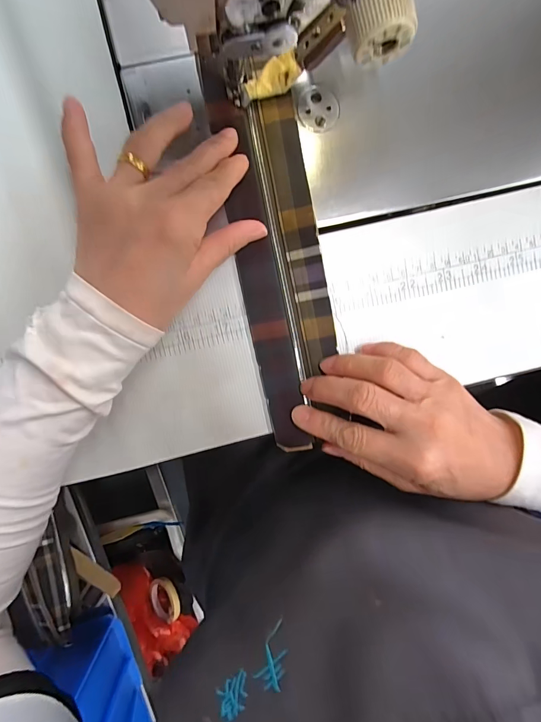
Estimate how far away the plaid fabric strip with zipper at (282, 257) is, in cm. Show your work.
Edges: (213, 61), (287, 449)
Real size ≈ 25.0 cm
Apparent size = √((287 - 213)² + (449 - 61)²) = 395 px
Focal length ≈ 370 px
Depth = focal length · real size / apparent size = 370 · 25.0 / 395 = 23.4 cm
